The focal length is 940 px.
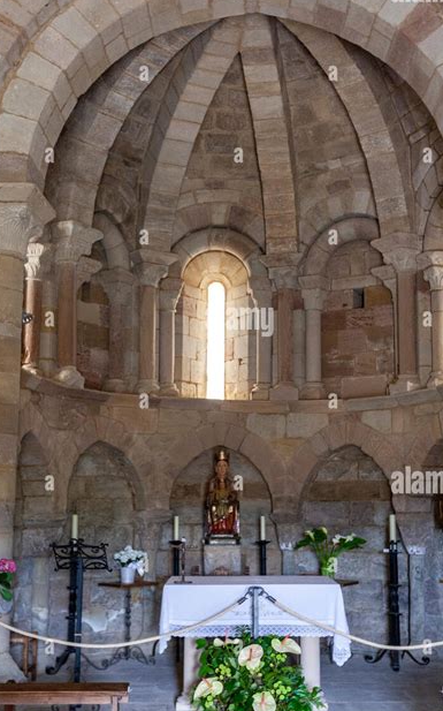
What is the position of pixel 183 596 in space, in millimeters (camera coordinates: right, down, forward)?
(-330, 2091, 8163)

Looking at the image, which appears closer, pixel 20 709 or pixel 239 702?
pixel 239 702

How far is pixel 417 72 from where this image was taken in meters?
8.90

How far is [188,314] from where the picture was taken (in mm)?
13156

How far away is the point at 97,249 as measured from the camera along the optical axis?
12.2 meters

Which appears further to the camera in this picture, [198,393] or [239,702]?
[198,393]

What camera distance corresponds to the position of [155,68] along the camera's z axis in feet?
37.7

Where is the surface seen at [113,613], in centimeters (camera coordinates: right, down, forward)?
(-133, 316, 1153)

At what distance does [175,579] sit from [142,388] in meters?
3.55

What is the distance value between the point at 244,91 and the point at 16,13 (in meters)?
4.81

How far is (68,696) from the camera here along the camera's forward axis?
241 inches

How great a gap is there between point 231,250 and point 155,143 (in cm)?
179

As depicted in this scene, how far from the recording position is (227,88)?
1259 centimetres

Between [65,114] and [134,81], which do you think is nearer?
[65,114]

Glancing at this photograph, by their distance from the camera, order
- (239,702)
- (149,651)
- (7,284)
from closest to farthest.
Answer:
(239,702), (7,284), (149,651)

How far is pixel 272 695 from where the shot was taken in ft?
19.5

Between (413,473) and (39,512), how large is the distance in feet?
14.4

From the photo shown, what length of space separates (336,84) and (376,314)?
2.99 meters

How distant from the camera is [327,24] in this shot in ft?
30.5

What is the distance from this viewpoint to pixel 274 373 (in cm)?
1258

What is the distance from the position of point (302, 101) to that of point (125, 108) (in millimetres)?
2501

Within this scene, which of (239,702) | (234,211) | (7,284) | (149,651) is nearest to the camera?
(239,702)

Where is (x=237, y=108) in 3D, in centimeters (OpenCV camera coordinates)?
(22, -336, 1273)
